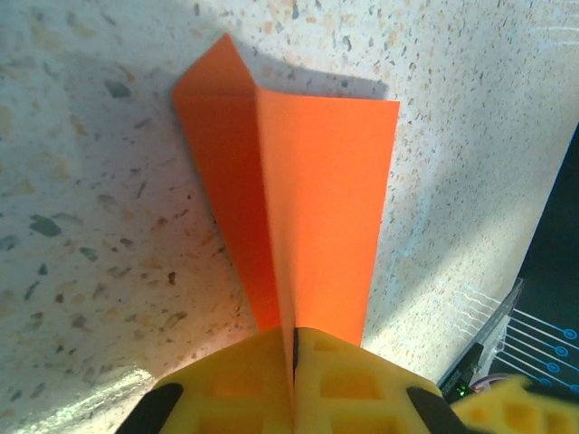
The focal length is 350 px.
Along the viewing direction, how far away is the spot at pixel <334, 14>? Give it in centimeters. 9.0 cm.
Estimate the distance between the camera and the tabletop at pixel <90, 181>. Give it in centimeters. 6.2 cm.
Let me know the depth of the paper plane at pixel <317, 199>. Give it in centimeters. 10.8 cm.
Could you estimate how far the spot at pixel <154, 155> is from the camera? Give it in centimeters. 6.9 cm.
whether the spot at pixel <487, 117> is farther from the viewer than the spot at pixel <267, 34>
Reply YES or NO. YES.
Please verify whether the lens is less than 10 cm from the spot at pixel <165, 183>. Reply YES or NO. YES.
